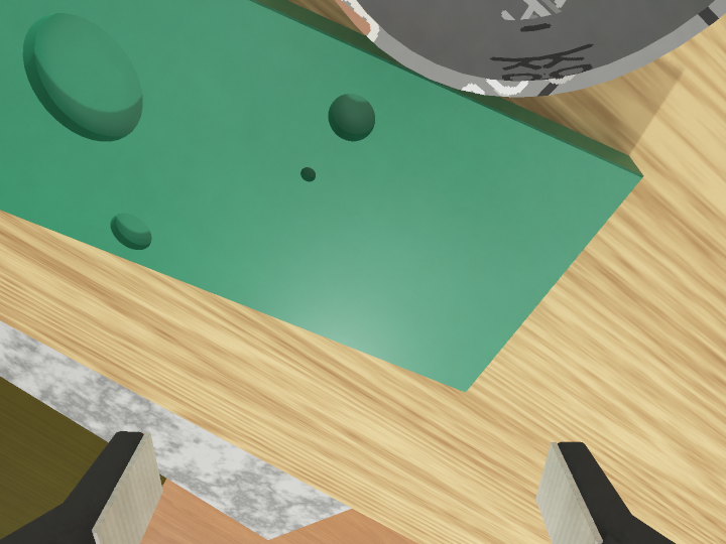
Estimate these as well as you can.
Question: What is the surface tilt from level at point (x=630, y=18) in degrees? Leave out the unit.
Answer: 69

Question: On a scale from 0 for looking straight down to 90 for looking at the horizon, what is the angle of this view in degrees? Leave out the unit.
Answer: 37

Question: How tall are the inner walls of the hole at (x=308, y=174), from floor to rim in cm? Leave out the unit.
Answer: 0.3

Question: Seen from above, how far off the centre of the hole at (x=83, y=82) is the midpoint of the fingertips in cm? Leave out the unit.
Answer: 11.1

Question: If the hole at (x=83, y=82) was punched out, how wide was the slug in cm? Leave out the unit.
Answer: 3.6

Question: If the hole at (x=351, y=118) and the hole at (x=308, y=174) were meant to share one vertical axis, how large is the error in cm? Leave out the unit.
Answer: 2.2

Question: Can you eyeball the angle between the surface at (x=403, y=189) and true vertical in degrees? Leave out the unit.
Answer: 90

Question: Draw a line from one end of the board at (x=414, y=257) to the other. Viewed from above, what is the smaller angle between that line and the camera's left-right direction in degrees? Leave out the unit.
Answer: 21

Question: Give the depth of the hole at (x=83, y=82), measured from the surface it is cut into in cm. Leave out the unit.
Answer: 0.5

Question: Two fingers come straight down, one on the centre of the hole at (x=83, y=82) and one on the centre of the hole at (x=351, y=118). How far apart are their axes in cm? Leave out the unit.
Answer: 8.0

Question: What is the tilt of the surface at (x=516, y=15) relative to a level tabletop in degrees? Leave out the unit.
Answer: 50

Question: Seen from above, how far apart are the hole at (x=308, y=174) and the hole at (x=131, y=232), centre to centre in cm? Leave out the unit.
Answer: 7.1

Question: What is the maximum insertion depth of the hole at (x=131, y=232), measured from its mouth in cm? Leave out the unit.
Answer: 0.3

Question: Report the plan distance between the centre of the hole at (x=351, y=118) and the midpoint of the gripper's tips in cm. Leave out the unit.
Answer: 5.9

